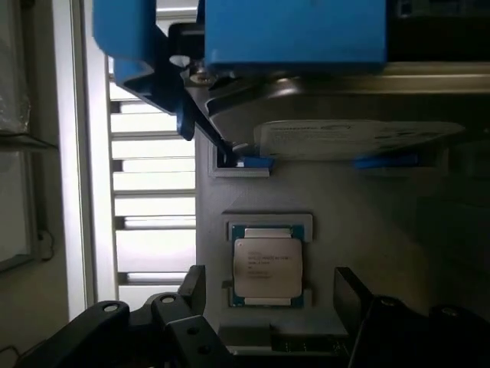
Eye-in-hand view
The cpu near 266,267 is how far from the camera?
Around 18.5 centimetres.

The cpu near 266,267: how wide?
Probably around 4.3 centimetres.

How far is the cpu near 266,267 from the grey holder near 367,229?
7.0 centimetres or so.

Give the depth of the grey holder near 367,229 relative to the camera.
It's 19.5 centimetres away.

